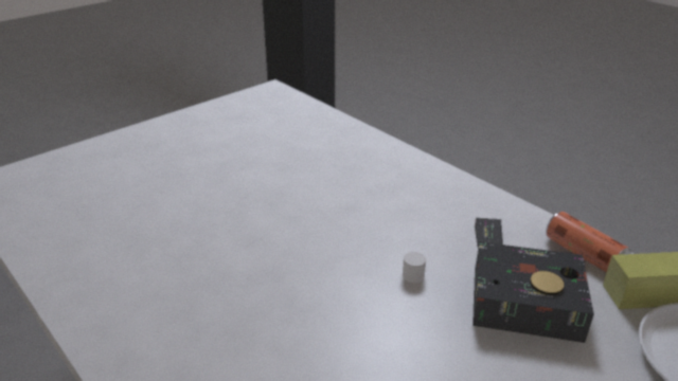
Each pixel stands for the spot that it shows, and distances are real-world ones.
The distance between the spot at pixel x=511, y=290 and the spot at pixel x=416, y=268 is 15.1 centimetres.
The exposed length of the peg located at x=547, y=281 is 0.7 centimetres.
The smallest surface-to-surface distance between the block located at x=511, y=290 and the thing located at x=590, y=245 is 4.5 centimetres.
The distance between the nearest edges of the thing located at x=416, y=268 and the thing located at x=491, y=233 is 12.2 centimetres.
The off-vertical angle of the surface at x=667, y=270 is 88 deg.
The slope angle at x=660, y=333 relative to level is 1 deg.
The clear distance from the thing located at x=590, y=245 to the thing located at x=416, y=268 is 23.7 centimetres.
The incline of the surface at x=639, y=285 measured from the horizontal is 90 deg.
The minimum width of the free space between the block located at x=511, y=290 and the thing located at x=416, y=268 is 7.9 centimetres.
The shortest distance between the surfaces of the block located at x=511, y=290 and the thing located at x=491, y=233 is 5.7 centimetres.
